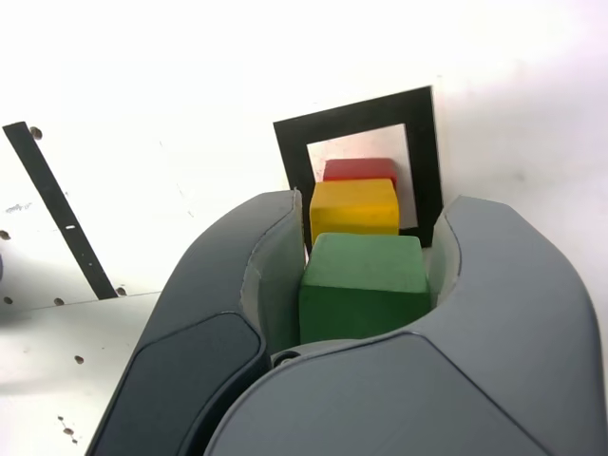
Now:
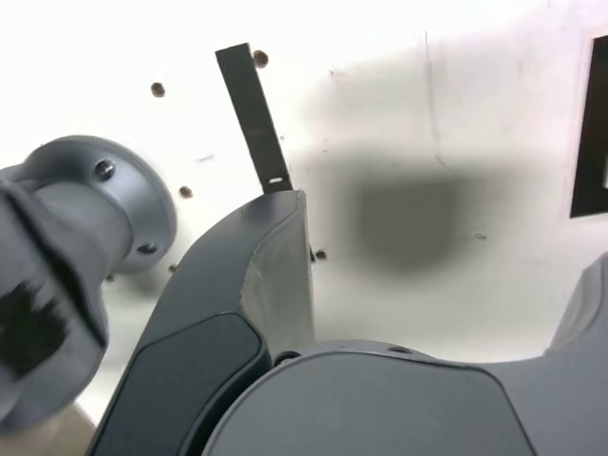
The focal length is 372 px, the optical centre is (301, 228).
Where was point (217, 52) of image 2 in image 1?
[4, 127]
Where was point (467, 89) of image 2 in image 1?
[193, 158]
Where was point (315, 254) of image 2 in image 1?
[117, 291]
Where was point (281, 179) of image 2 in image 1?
[74, 226]
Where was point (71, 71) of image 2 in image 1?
out of view
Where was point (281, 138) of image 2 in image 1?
[66, 193]
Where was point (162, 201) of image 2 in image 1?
out of view
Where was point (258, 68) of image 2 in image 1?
[37, 140]
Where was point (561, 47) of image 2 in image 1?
[252, 128]
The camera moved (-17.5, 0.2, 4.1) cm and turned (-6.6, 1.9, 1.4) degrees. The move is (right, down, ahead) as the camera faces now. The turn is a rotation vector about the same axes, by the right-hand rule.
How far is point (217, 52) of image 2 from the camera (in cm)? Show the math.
Same point in image 1: (4, 127)
Lens distortion: small
With the camera's turn undone = (4, 127) rotated by (6.6, -1.9, -1.4) degrees = (-32, 84)
Parallax in x = -32 - 217 = -249 px
Pixels from centre = -32 - 301 = -333 px
Depth = (focal length * move right - pixels from centre * move ahead) / parallax = (372 * (-17.5) - (-333) * 4.1) / (-249) = (-6510 - (-1365.3)) / (-249) = -5144.7 / (-249) = 20.7 cm
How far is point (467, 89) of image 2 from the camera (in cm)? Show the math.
Same point in image 1: (193, 158)
Lens distortion: small
With the camera's turn undone = (193, 158) rotated by (6.6, -1.9, -1.4) degrees = (174, 114)
Parallax in x = 174 - 467 = -293 px
Pixels from centre = 174 - 301 = -127 px
Depth = (focal length * move right - pixels from centre * move ahead) / parallax = (372 * (-17.5) - (-127) * 4.1) / (-293) = (-6510 - (-520.7)) / (-293) = -5989.3 / (-293) = 20.4 cm
